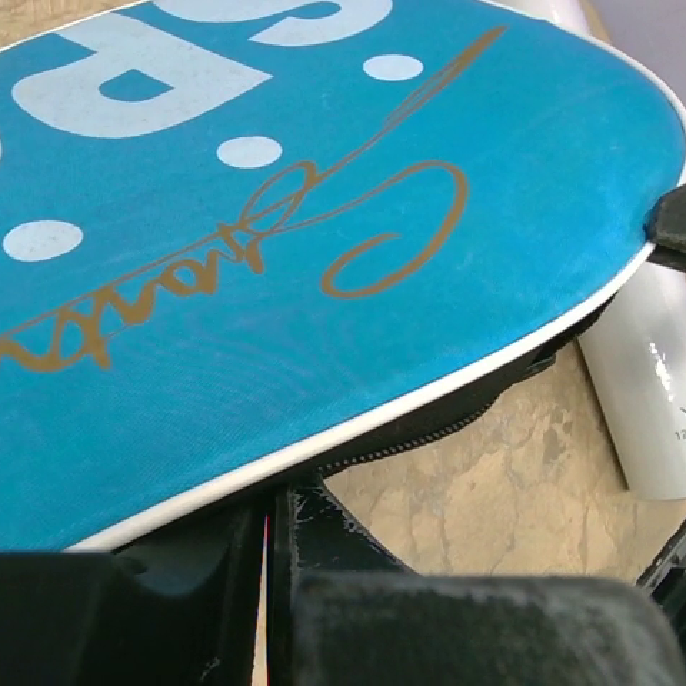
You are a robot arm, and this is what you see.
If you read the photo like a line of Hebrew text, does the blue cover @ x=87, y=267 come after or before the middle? After
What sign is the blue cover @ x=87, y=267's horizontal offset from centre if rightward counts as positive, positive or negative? Negative
